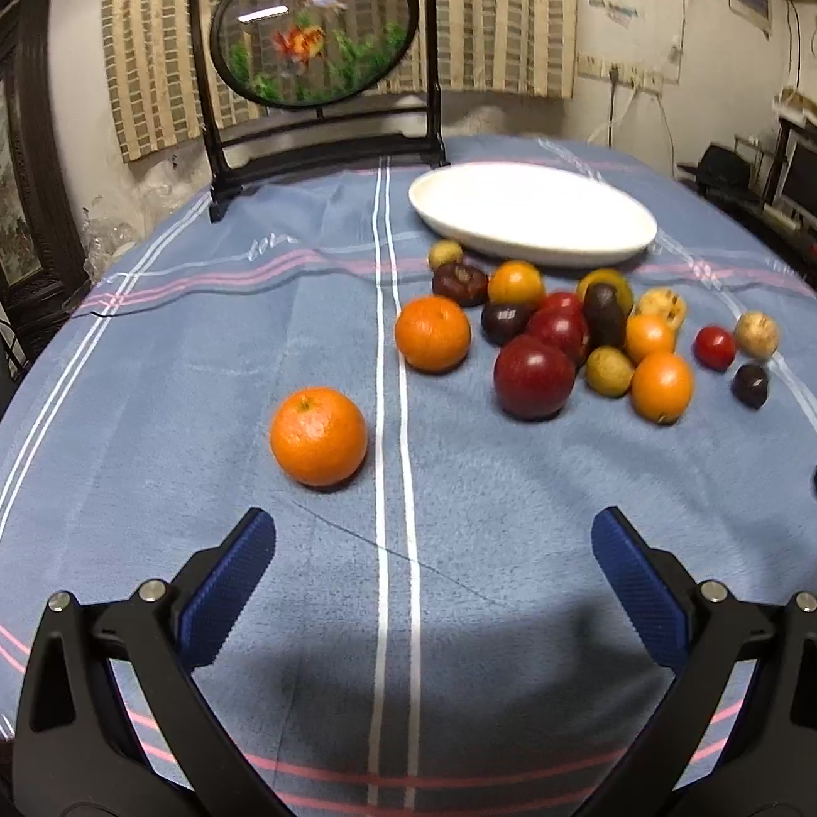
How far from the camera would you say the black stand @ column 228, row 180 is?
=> 468 mm.
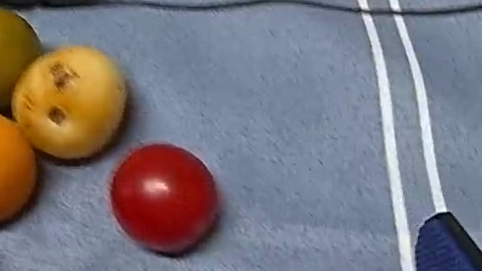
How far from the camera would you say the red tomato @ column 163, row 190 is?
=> 153 mm.
